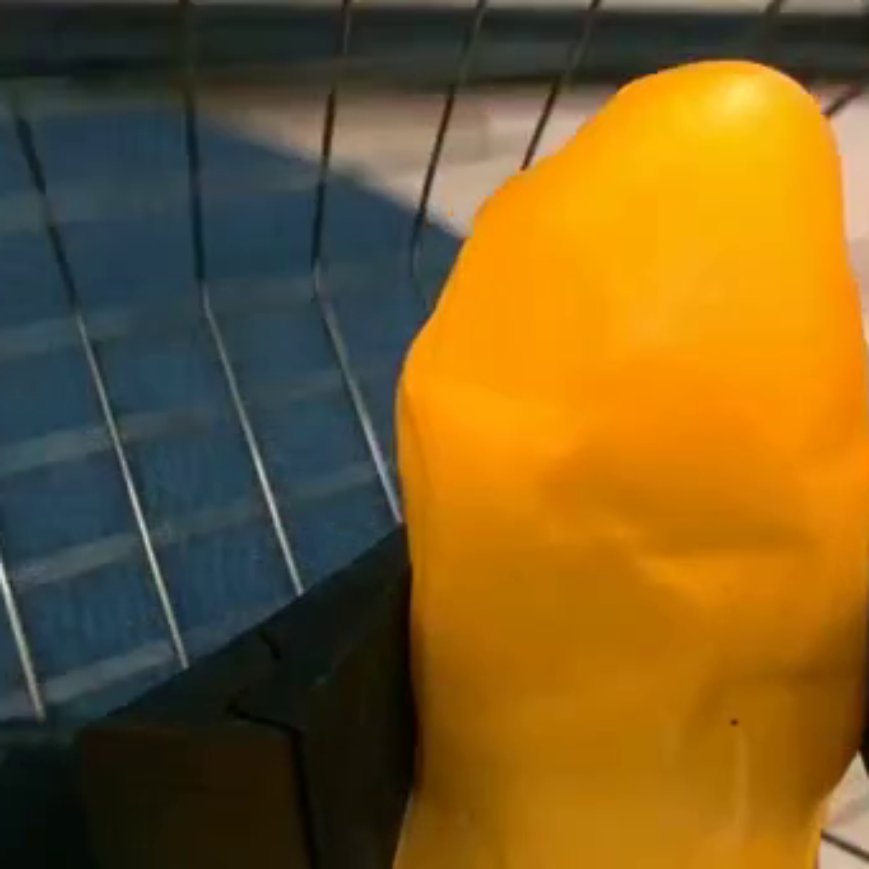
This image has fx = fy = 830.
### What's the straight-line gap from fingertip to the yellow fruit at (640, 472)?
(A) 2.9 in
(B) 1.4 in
B

